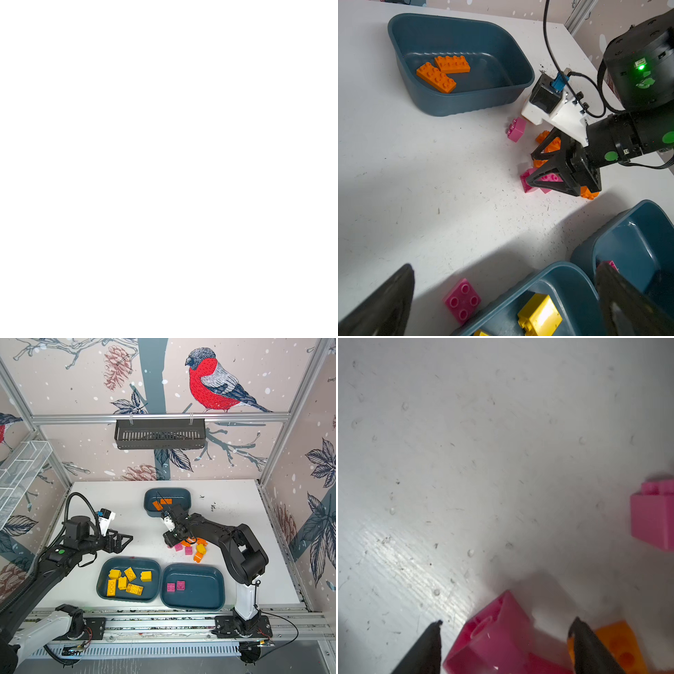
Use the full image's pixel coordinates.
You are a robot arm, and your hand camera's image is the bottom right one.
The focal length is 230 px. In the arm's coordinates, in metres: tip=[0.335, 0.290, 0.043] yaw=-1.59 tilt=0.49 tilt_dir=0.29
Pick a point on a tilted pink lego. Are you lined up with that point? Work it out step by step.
Tilted pink lego: pixel (486, 649)
Where the gripper would land: (506, 633)
Error right in the image ≈ -0.008 m
Error up in the image ≈ -0.006 m
Image right, in the arm's axes = (cos(yaw), sin(yaw)) = (cos(-1.59), sin(-1.59)) = (-0.019, -1.000)
Image up, in the arm's axes = (-sin(yaw), cos(yaw)) = (1.000, -0.019)
Move = error right × image right + error up × image up = -0.008 × (-0.019, -1.000) + (-0.006) × (1.000, -0.019) = (-0.006, 0.008) m
Goal = tip + move = (0.335, 0.290) + (-0.006, 0.008) = (0.329, 0.298) m
Distance to move = √((-0.006)² + 0.008²) = 0.010 m
Lined up (within 0.02 m)? 0.010 < 0.02, so yes
